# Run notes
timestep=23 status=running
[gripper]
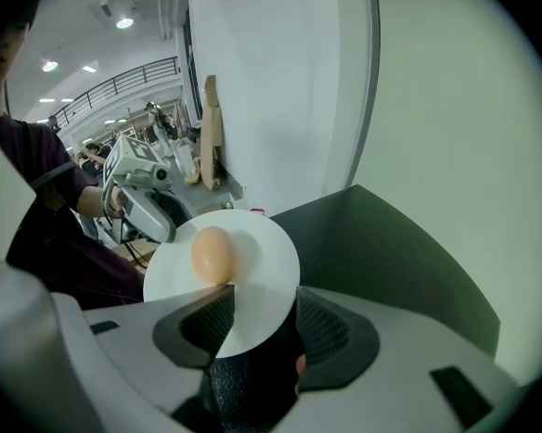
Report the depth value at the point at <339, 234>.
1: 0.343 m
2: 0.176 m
2
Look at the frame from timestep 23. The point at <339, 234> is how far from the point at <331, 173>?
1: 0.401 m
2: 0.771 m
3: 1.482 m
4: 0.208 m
1
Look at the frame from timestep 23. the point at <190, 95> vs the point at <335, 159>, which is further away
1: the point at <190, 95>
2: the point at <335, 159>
1
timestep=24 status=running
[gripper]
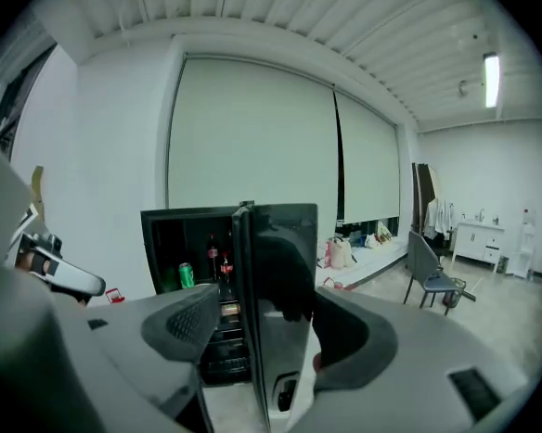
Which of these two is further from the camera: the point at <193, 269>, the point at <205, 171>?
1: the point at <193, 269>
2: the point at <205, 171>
2
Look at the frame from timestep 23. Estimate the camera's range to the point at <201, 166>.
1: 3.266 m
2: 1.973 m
2
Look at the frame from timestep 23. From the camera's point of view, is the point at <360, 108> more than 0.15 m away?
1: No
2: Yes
2
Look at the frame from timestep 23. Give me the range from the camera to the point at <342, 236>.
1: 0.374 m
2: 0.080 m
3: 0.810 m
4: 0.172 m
4
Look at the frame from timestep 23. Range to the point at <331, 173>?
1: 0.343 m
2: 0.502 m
2
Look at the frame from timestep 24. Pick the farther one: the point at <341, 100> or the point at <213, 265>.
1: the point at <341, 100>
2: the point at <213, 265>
1
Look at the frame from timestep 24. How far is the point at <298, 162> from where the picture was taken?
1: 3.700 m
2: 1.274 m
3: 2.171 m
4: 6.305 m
2
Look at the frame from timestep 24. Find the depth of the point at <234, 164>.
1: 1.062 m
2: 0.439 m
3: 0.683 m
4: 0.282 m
1
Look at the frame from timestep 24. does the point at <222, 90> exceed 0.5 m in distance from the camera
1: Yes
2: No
1
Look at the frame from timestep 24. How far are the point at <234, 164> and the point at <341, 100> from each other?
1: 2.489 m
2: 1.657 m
2
